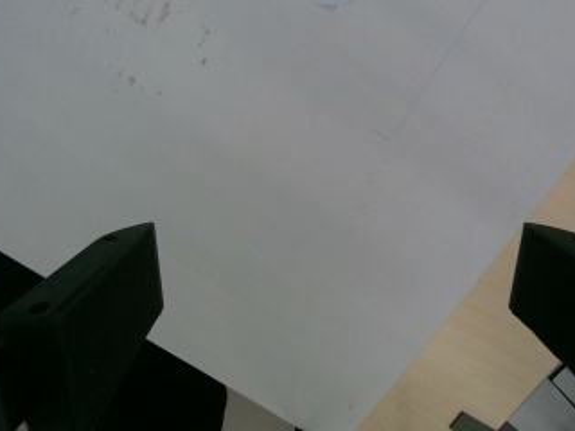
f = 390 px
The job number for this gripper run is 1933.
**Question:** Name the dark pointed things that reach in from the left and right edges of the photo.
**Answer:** Gripper fingers

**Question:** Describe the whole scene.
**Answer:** A large, flat, whitish sheet with a few smudges and thin scratches fills most of the view. Two dark gripper fingers reach in from the sides, and a light wood-like surface shows at the lower right. There are dark areas at the lower left and some grey and black items in the bottom right corner.

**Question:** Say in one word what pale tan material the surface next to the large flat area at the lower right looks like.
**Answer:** Wood

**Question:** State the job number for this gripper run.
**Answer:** 1933

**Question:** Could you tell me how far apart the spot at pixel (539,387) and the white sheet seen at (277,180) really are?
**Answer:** 12.2 inches

